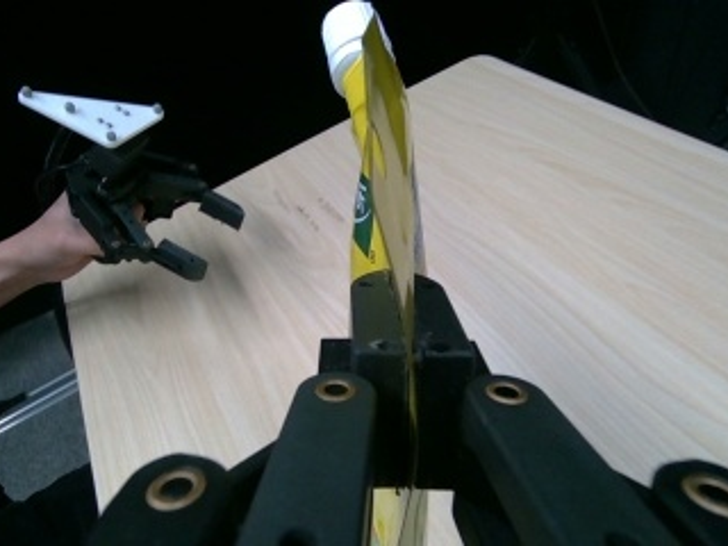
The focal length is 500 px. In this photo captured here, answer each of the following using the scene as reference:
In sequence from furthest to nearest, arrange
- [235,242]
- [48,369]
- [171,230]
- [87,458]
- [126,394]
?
[48,369], [87,458], [171,230], [235,242], [126,394]

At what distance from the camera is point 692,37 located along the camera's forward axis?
1222mm

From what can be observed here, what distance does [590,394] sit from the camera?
13.04 inches

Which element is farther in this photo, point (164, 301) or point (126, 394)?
point (164, 301)

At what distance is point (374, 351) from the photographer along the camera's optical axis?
7.7 centimetres

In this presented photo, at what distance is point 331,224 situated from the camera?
499 millimetres

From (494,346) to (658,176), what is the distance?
0.236 m

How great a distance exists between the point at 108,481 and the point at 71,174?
0.237m

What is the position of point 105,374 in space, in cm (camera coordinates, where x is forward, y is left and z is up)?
(43.1, 23.1, -9.0)

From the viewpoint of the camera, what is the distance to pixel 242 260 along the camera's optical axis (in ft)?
1.618

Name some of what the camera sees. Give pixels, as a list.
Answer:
- pouch (385, 180)

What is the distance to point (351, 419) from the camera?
0.064 meters

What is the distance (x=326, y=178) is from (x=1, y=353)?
136.8 cm

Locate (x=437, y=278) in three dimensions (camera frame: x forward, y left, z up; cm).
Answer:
(42.4, -6.2, -0.5)

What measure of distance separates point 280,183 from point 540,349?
1.126ft

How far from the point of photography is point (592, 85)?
1.437 m

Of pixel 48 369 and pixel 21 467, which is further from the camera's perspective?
pixel 48 369

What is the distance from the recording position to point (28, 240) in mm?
418
